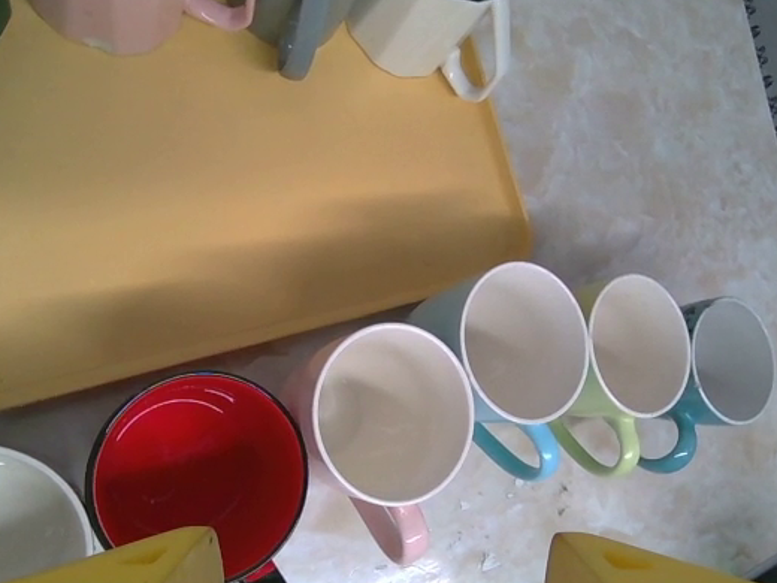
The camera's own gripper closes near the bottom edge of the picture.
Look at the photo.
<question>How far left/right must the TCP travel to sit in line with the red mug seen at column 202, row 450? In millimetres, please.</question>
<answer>left 97 mm</answer>
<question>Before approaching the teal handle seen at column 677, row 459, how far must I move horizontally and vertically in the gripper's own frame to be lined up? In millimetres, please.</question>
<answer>right 182 mm / down 151 mm</answer>
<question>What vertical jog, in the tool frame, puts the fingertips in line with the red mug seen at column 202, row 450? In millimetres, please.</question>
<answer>down 116 mm</answer>
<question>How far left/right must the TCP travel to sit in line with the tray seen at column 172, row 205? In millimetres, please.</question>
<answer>left 119 mm</answer>
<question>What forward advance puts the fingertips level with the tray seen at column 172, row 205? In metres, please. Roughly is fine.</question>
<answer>0.26 m</answer>
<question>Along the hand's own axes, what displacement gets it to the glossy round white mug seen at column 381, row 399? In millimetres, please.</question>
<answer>left 2 mm / down 108 mm / forward 225 mm</answer>
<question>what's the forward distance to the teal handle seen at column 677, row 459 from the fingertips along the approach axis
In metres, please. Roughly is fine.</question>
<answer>0.23 m</answer>
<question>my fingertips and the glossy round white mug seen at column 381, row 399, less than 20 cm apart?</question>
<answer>no</answer>
